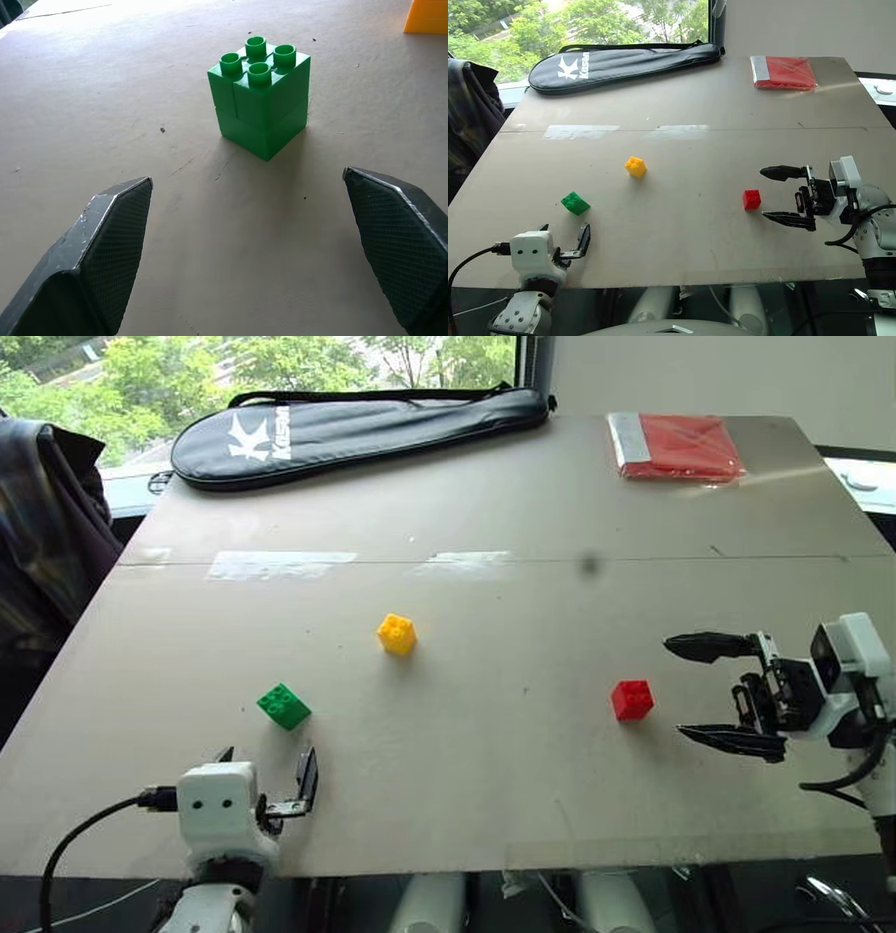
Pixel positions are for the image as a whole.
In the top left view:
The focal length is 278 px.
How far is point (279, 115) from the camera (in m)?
0.12
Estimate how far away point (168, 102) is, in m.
0.18
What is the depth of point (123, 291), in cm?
7.4
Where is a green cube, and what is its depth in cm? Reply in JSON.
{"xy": [258, 97], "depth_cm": 11.3}
